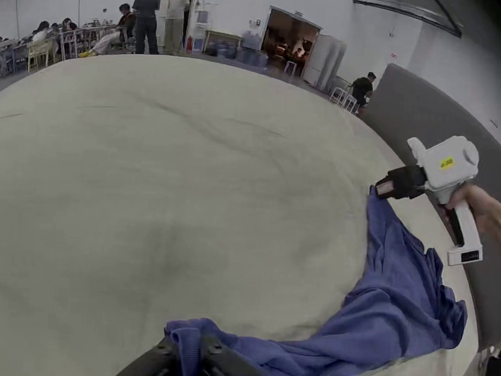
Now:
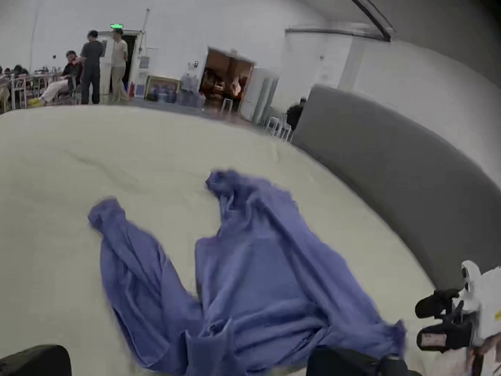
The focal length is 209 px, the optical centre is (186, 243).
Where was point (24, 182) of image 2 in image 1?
[86, 122]
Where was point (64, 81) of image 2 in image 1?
[116, 34]
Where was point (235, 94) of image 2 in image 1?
[299, 57]
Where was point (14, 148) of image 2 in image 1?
[71, 90]
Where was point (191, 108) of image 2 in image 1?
[252, 66]
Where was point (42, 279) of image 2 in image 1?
[111, 228]
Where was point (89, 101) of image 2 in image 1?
[145, 52]
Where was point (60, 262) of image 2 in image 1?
[132, 210]
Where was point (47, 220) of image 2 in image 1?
[116, 162]
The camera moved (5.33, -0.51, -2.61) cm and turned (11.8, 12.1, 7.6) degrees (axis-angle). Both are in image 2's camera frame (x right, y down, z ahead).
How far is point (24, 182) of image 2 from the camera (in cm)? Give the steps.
Same point in image 1: (86, 122)
Lens distortion: too large to triangulate
Estimated depth ~ 33.4 cm
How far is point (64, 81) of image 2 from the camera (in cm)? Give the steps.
Same point in image 1: (116, 34)
Lens distortion: too large to triangulate
Estimated depth ~ 285.3 cm
